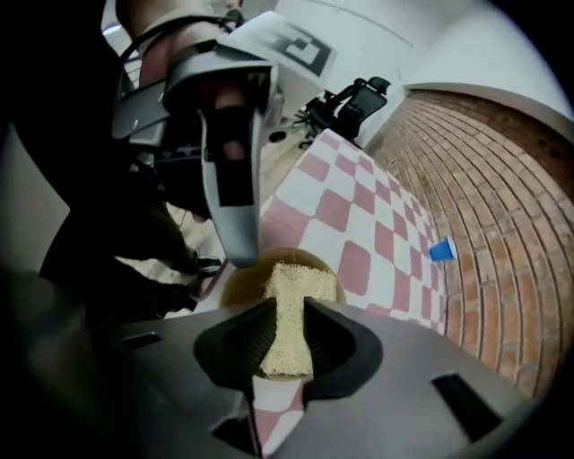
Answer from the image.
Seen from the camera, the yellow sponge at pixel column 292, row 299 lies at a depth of 12.0 cm.
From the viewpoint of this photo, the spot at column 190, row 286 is 72.9 cm away.
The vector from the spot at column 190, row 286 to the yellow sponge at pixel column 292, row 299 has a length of 92.1 cm.
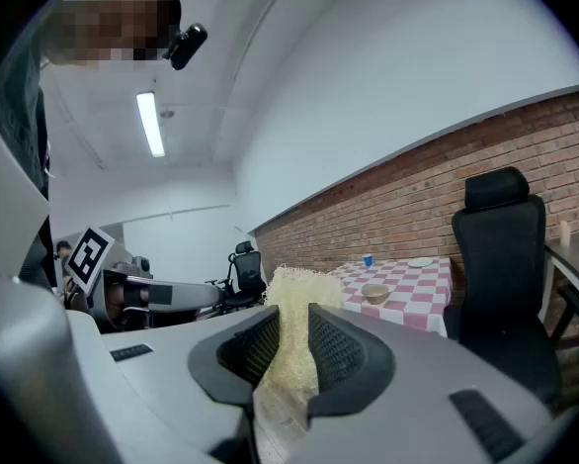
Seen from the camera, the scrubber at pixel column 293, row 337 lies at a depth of 10.5 cm.
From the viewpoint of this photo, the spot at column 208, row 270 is 290.4 cm away.
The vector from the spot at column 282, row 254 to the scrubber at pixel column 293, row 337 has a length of 238.6 cm.
